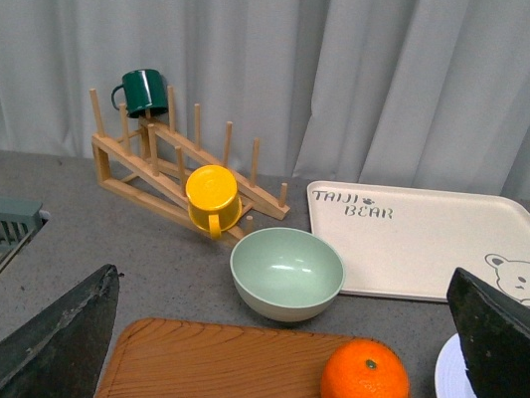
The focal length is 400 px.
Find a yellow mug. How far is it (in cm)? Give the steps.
Pixel: (211, 185)
Endpoints: (210, 166), (218, 238)
Apparent span = sqrt((218 - 210)^2 + (238 - 166)^2) = 72 px
Physical span ≈ 9.5 cm
Distance = focal length * physical span / apparent span = 400 * 9.5 / 72 = 52.8 cm
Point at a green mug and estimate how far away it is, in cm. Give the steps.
Pixel: (145, 92)
Endpoints: (135, 71), (141, 114)
Apparent span = sqrt((141 - 135)^2 + (114 - 71)^2) = 43 px
Physical span ≈ 7.3 cm
Distance = focal length * physical span / apparent span = 400 * 7.3 / 43 = 67.9 cm
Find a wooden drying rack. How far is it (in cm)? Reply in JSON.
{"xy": [105, 150], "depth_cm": 63.5}
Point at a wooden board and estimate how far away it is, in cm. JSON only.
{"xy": [180, 379], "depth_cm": 39.0}
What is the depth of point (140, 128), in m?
0.706
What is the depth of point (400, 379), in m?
0.335
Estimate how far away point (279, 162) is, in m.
0.747
